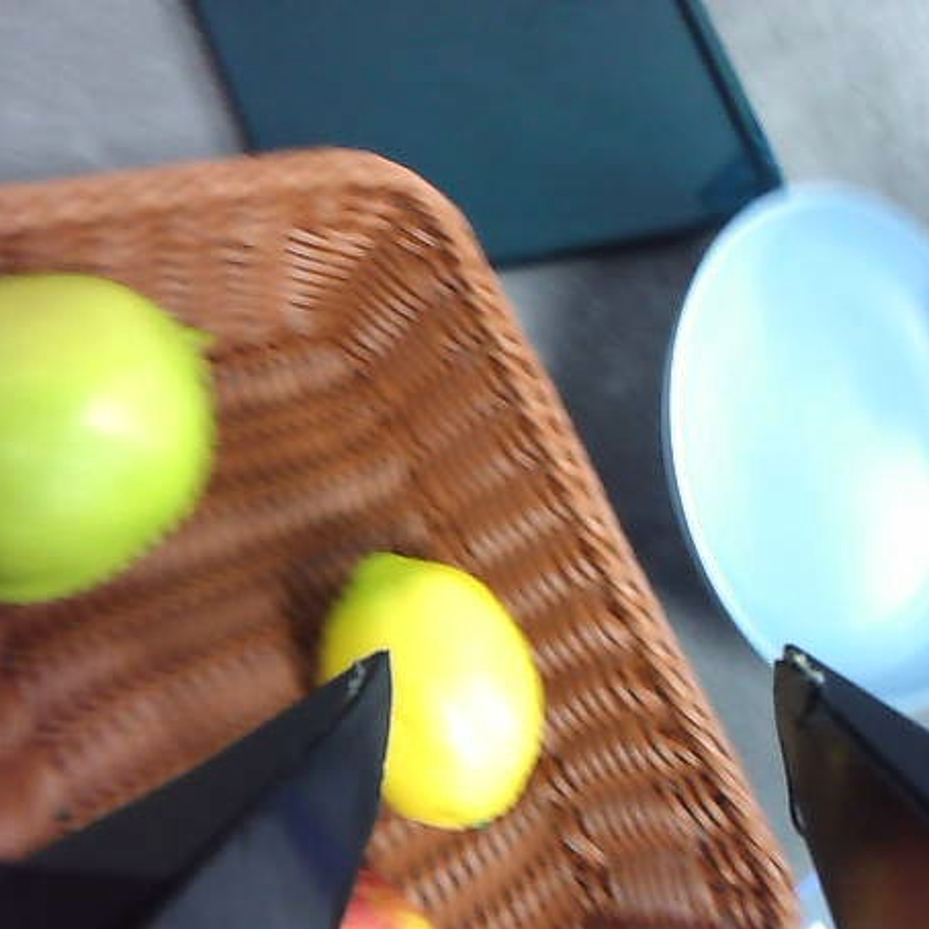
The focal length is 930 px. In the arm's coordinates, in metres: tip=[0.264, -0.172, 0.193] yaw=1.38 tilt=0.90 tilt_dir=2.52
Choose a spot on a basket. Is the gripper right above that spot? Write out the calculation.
Basket: at (594, 614)
Spot straight below the gripper: (301, 809)
Gap right in the image ≈ 0.074 m
Gap up in the image ≈ 0.058 m
Image right, in the arm's axes = (cos(yaw), sin(yaw)) = (cos(1.38), sin(1.38)) = (0.190, 0.982)
Image up, in the arm's axes = (-sin(yaw), cos(yaw)) = (-0.982, 0.190)
Move = gap right × image right + gap up × image up = 0.074 × (0.190, 0.982) + 0.058 × (-0.982, 0.190) = (-0.043, 0.084) m
Target = tip + move = (0.264, -0.172) + (-0.043, 0.084) = (0.221, -0.088) m
Length of the move = √((-0.043)² + 0.084²) = 0.094 m
Lined up (within 0.02 m)? 0.094 ≥ 0.02, so no
